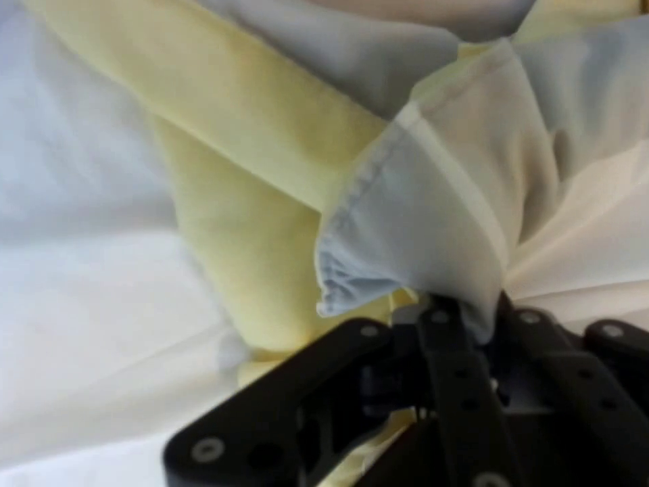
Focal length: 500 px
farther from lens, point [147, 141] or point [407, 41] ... point [147, 141]
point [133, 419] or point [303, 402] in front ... point [303, 402]
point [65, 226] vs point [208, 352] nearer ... point [65, 226]
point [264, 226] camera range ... 23.1cm
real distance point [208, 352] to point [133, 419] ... 5.8cm
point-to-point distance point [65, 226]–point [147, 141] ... 5.9cm
